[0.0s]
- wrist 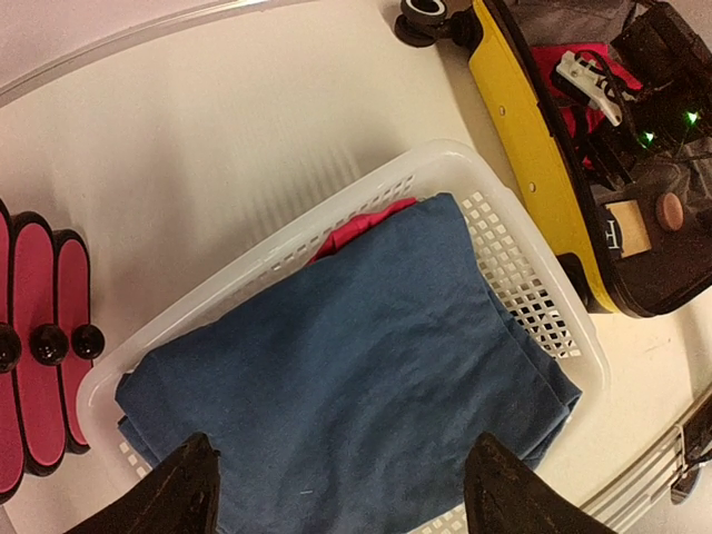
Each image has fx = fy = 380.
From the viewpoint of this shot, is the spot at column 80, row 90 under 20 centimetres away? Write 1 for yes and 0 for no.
0

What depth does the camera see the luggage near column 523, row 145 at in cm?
34.0 centimetres

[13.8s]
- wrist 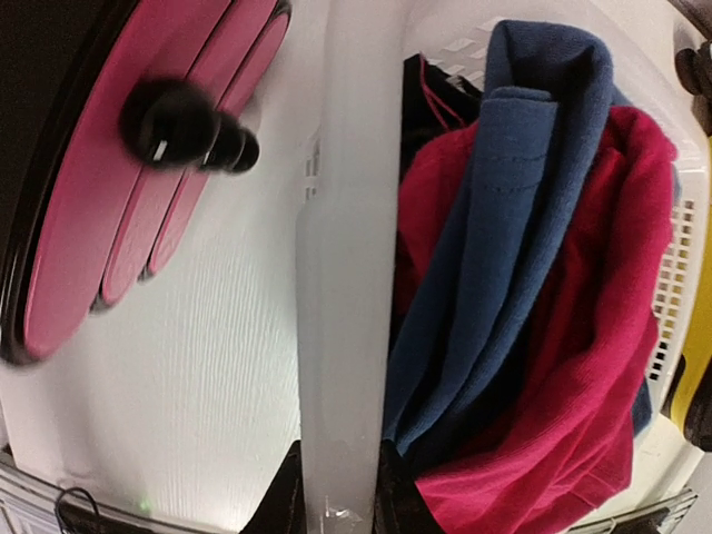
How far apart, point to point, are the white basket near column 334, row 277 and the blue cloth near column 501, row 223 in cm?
5.7 centimetres

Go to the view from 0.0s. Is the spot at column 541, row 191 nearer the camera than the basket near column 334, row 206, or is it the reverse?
the basket near column 334, row 206

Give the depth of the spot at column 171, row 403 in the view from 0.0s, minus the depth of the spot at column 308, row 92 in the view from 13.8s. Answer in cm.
-3.8 centimetres

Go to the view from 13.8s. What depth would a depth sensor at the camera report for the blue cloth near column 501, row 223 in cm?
9.7 centimetres

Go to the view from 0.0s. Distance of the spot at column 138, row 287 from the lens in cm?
31.2 centimetres

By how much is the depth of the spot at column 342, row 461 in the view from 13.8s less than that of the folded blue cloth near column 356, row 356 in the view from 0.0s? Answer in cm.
18.8 centimetres

